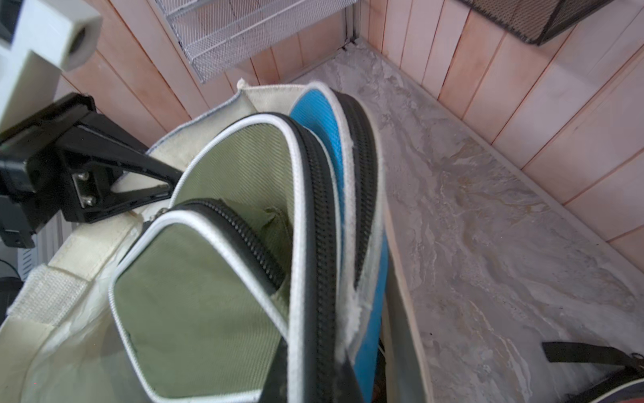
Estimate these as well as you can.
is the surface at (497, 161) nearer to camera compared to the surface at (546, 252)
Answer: nope
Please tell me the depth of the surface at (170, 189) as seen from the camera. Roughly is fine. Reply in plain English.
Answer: The depth is 20 cm.
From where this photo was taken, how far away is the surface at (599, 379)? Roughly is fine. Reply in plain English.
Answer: Depth: 32 cm.
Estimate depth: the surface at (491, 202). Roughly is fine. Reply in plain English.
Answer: Looks like 44 cm.
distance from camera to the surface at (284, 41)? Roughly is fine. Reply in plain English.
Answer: That's 57 cm.
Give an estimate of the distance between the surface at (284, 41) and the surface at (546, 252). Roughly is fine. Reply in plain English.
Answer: It comes to 58 cm.
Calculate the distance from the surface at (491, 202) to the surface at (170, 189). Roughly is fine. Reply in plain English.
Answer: 45 cm or so.
